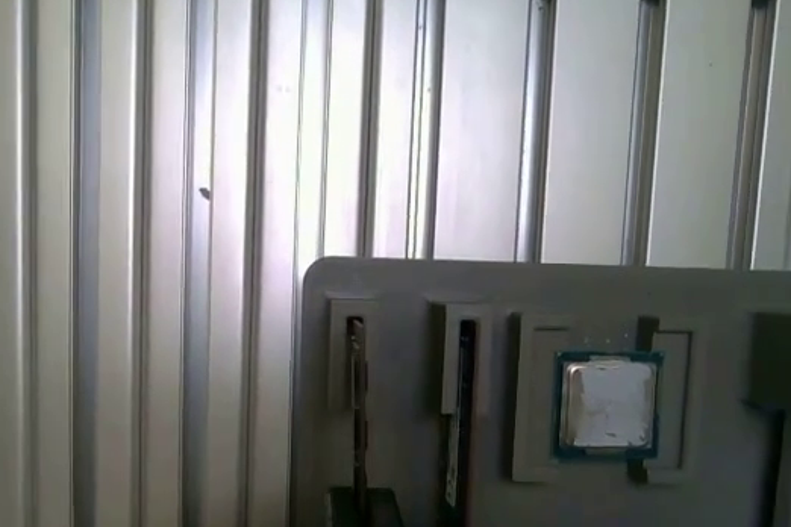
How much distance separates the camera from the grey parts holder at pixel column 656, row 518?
The grey parts holder at pixel column 656, row 518 lies at roughly 0.216 m from the camera.
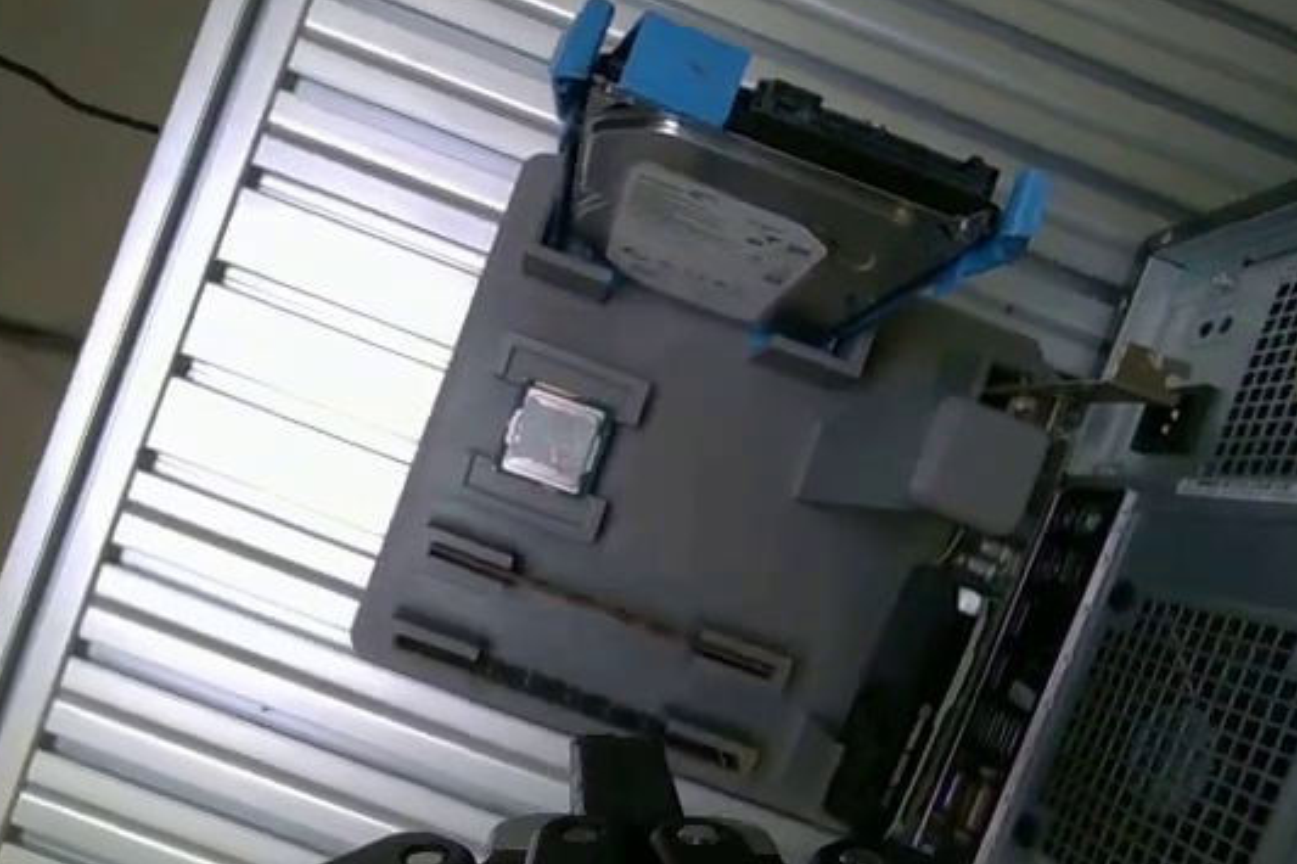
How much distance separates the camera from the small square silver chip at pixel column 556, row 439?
The small square silver chip at pixel column 556, row 439 lies at roughly 0.358 m from the camera.
